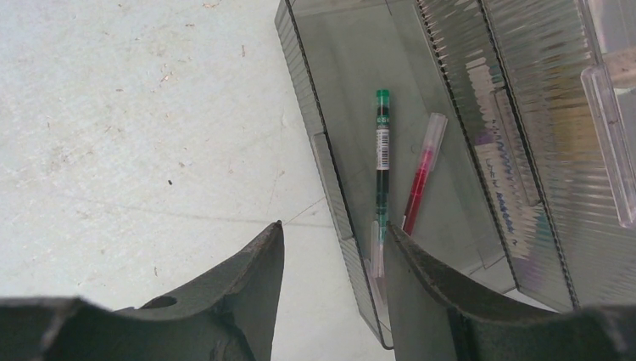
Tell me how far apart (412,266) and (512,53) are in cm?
13.4

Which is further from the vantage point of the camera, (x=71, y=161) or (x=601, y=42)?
(x=71, y=161)

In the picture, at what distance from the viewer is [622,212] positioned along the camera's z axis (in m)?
0.145

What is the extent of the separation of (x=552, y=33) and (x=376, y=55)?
14.5 cm

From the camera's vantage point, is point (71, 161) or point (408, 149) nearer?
point (71, 161)

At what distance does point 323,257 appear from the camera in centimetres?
28.3

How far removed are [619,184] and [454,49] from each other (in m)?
0.115

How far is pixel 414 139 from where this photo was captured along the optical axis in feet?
0.948

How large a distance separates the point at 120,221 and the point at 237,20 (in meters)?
0.157

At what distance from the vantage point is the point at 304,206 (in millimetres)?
277

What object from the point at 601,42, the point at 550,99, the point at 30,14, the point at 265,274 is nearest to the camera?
the point at 265,274

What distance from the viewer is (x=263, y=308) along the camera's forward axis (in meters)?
0.103

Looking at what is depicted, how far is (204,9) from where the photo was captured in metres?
0.251

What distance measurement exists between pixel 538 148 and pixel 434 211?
125 millimetres

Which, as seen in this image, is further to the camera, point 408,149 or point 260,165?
point 408,149

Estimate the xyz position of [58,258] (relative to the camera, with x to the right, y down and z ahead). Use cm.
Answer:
(-16.8, 5.1, 24.3)

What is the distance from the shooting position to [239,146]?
26.3 centimetres

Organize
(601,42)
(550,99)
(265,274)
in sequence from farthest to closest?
1. (550,99)
2. (601,42)
3. (265,274)

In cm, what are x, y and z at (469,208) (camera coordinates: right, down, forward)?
(13.0, 2.4, 30.6)

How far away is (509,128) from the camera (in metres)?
0.198

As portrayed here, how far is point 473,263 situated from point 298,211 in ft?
0.532

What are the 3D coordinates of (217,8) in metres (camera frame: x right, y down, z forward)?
(-0.068, -0.117, 0.253)

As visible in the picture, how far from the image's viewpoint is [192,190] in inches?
10.16
